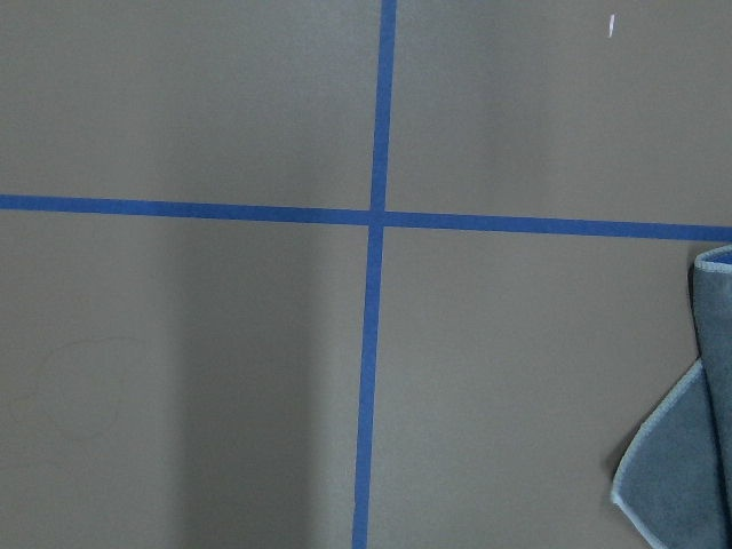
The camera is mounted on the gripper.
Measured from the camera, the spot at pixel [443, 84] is 0.350 m away.
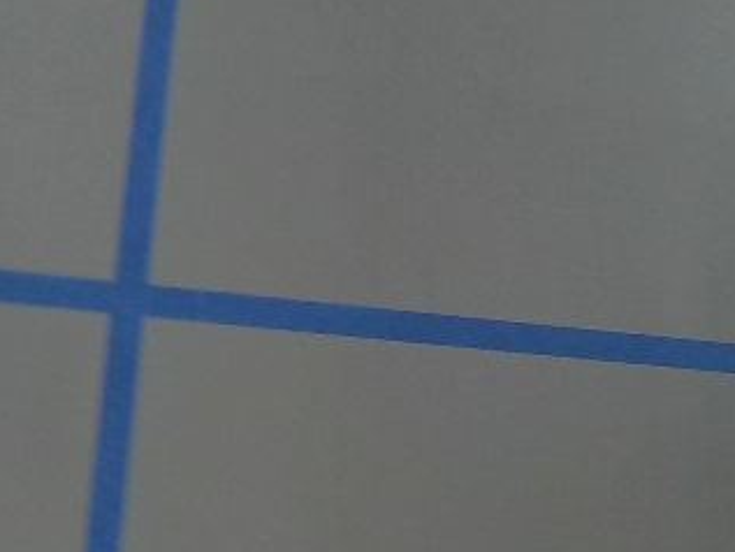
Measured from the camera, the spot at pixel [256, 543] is 0.322 m away.
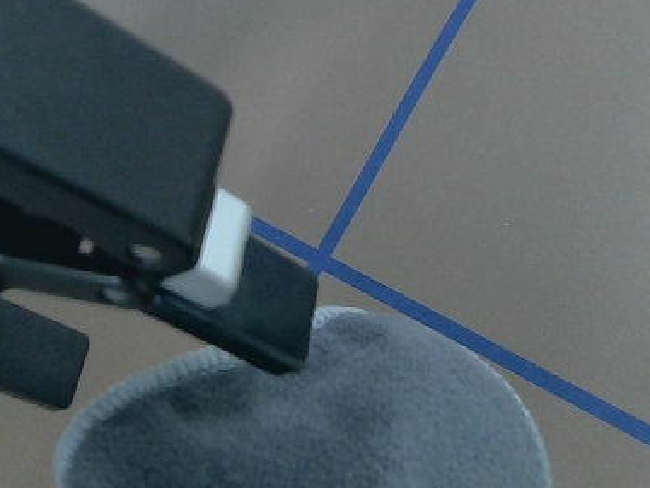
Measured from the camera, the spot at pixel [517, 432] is 0.204 m away.
